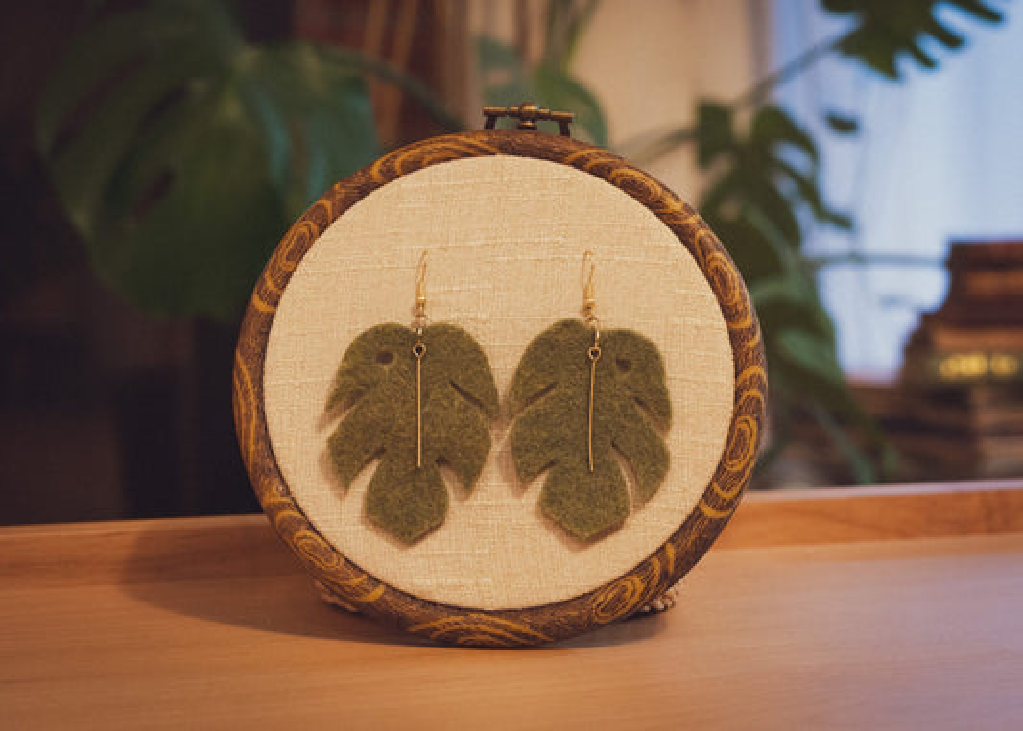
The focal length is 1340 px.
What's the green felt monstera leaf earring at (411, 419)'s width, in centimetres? about 4.7 cm
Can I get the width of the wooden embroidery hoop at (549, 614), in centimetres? about 15.2 cm
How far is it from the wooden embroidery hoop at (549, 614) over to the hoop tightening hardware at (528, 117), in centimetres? about 15.0 cm
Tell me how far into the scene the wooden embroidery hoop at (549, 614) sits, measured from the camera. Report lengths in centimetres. about 37.7 cm
